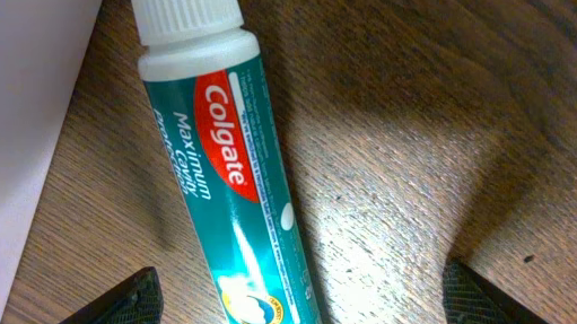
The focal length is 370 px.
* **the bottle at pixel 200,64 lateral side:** left
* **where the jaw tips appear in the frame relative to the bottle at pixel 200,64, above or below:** below
